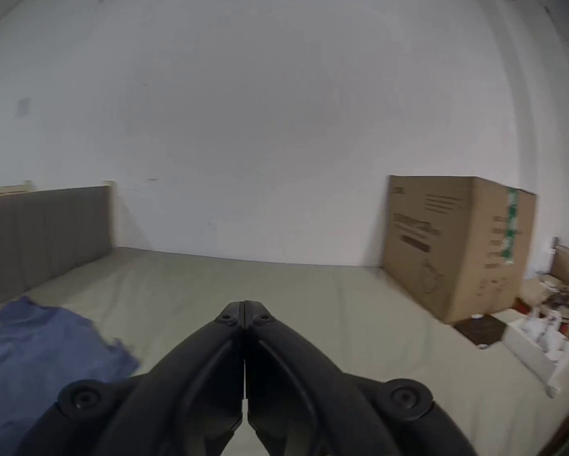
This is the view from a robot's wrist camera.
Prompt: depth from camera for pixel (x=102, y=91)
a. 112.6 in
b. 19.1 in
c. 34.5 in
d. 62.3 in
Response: c

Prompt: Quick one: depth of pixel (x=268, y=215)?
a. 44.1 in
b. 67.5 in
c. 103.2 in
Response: a

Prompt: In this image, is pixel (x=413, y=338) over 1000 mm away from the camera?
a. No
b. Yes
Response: a

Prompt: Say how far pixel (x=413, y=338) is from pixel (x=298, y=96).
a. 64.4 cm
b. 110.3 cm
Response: b

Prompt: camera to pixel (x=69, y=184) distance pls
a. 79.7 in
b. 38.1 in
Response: b

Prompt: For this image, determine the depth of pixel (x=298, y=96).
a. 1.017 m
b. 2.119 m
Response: a

